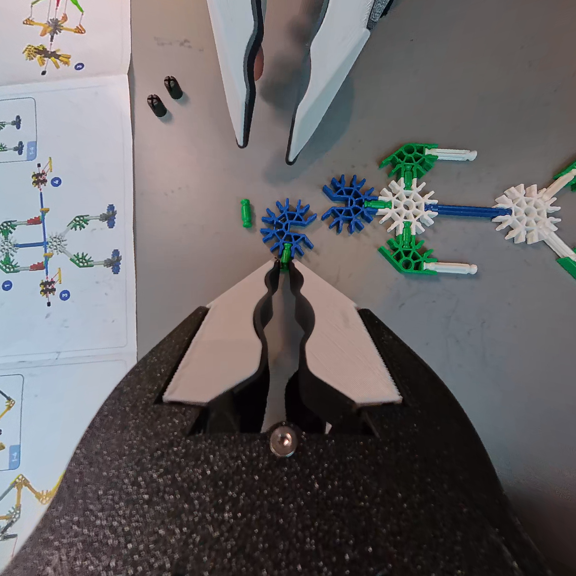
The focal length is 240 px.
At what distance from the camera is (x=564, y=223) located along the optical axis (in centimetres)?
15.7

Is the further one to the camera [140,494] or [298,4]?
[298,4]

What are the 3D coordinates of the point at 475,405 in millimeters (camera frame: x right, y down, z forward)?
(114, 72, 148)

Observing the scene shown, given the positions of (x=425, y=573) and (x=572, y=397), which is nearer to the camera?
(x=425, y=573)

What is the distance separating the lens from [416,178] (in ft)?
0.531

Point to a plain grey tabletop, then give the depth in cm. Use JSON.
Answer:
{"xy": [467, 343], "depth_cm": 15.1}

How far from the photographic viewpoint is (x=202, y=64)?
17.1cm

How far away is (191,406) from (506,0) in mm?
317

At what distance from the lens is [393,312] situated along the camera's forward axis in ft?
0.505

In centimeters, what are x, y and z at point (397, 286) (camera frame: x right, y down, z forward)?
(7.1, -0.1, 15.5)

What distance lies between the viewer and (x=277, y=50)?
0.171m

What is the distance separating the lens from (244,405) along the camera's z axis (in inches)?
2.75

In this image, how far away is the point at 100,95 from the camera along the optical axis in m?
0.167

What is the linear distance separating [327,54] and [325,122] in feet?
0.183

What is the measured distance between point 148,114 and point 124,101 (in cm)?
1.8

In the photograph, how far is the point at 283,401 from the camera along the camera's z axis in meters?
0.149

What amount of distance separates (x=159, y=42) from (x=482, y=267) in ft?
0.889
